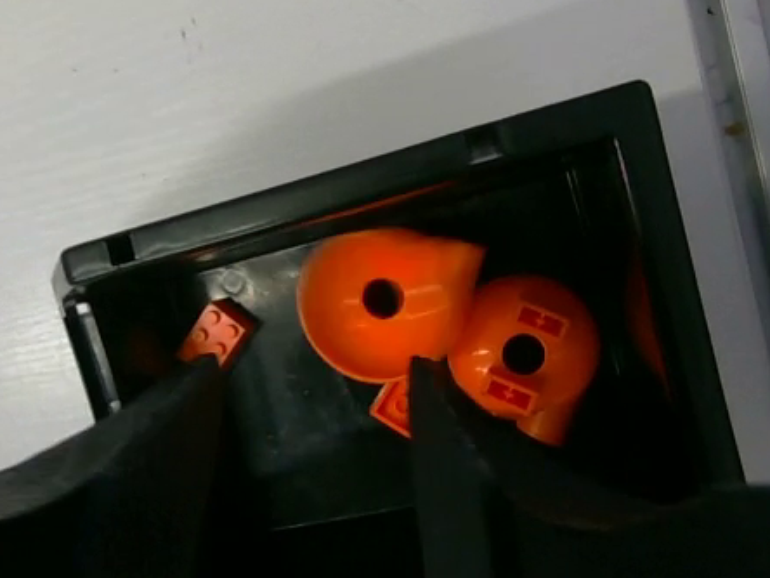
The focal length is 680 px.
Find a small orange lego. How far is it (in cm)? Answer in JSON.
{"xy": [224, 325], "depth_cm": 23.4}
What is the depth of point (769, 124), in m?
0.21
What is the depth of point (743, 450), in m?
0.21
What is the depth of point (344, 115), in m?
0.23
